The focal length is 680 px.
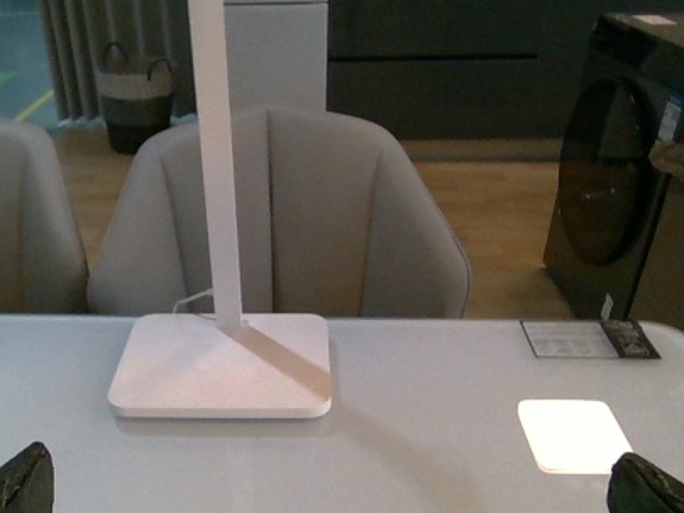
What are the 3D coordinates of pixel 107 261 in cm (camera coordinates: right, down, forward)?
(-30.5, 0.6, 85.6)

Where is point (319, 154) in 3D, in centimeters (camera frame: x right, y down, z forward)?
(-3.4, -14.1, 96.9)

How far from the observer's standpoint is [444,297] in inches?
36.10

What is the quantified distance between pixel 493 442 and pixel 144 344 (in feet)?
1.247

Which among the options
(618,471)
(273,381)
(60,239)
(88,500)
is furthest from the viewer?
(60,239)

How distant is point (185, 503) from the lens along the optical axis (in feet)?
1.804

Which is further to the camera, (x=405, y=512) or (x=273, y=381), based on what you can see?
(x=273, y=381)

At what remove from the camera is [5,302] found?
3.110ft

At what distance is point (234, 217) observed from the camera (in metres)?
0.684

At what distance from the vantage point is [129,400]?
2.099 feet

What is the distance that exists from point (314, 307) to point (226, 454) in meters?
0.435

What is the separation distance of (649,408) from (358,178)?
473 mm

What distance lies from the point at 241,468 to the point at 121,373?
17.8 centimetres

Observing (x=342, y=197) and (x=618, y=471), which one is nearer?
(x=618, y=471)

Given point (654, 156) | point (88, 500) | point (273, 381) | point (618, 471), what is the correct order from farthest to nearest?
point (654, 156)
point (273, 381)
point (88, 500)
point (618, 471)

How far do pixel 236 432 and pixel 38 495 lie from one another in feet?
1.870

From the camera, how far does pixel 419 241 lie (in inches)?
36.67

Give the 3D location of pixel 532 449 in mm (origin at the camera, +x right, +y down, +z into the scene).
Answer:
(177, 181, 634)

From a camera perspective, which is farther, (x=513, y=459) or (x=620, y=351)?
(x=620, y=351)

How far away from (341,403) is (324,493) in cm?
12.4

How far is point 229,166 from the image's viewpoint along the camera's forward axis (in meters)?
0.660

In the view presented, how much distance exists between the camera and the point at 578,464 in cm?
61.8

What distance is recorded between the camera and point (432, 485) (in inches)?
23.07
